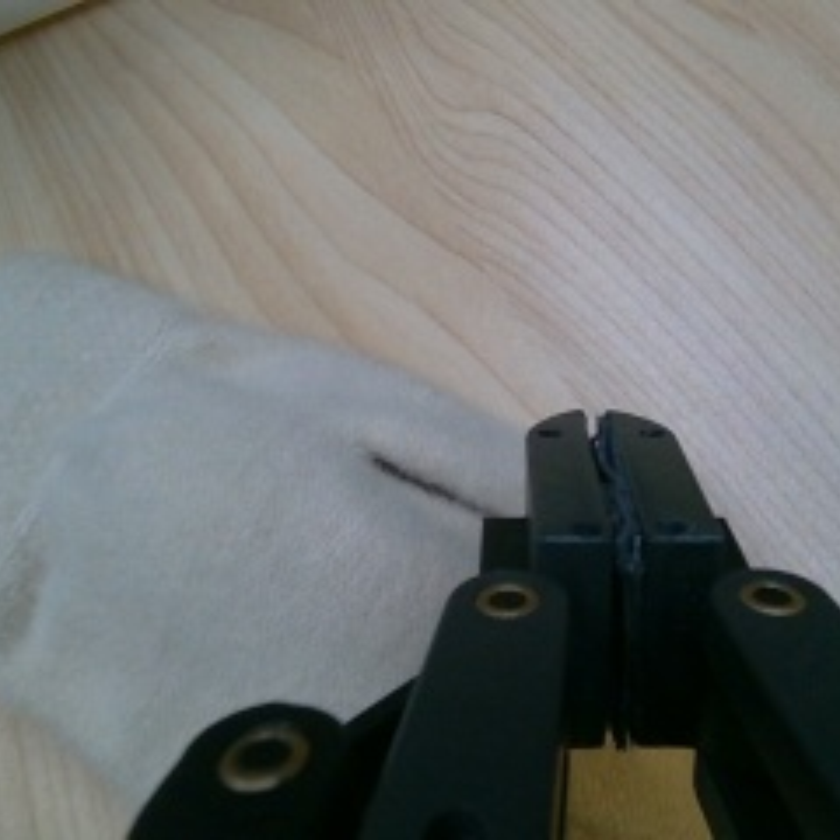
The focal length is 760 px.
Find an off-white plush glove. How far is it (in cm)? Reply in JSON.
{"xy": [131, 484], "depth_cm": 13.5}
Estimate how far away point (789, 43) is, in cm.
19.7
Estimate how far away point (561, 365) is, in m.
0.16
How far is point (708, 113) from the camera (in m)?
0.19
